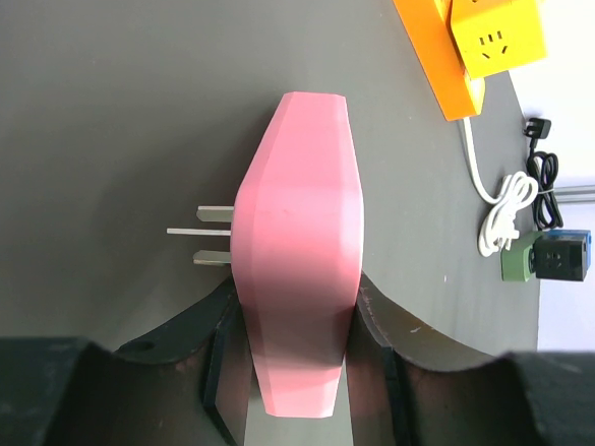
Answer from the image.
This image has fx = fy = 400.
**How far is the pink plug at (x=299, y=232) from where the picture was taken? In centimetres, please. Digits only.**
9.2

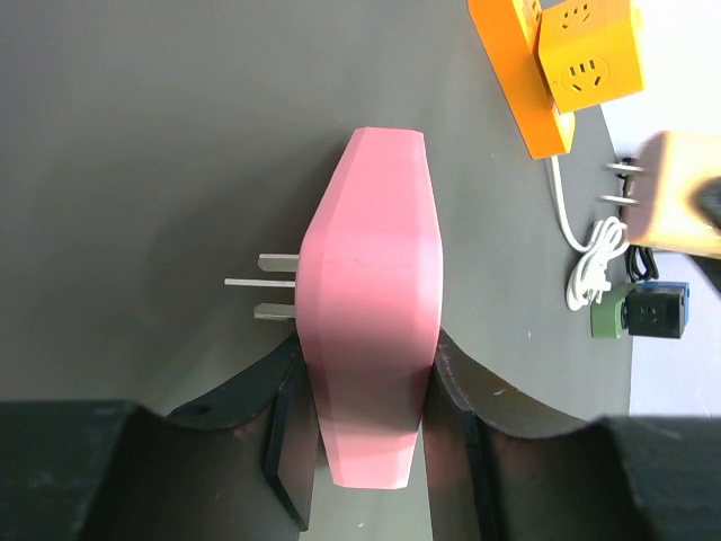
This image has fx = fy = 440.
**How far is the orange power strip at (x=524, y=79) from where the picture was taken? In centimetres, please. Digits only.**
33.5

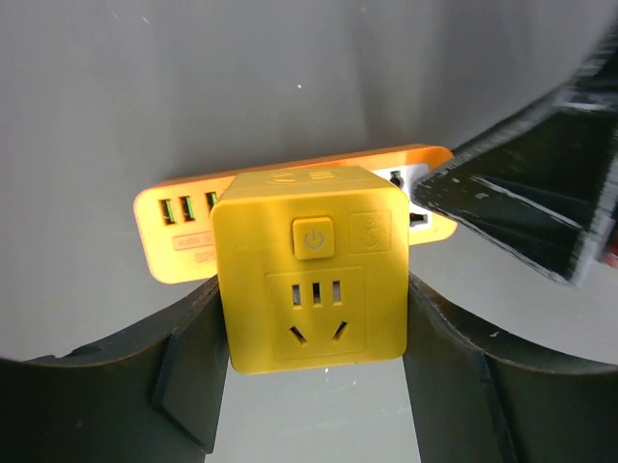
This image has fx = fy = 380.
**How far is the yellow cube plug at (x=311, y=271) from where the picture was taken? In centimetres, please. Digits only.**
11.6

